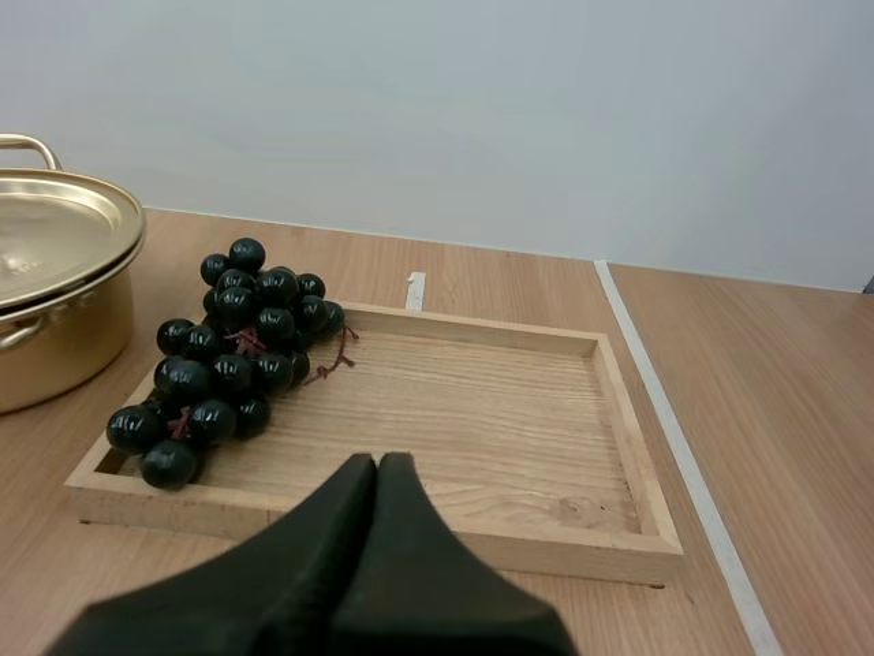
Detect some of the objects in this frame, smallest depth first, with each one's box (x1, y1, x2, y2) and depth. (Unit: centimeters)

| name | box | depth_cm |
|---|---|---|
| black grape bunch | [107, 238, 358, 489] | 24.5 |
| gold metal pot | [0, 134, 145, 413] | 28.1 |
| wooden tray | [67, 303, 681, 585] | 28.6 |
| gold pot lid | [0, 134, 145, 310] | 28.8 |

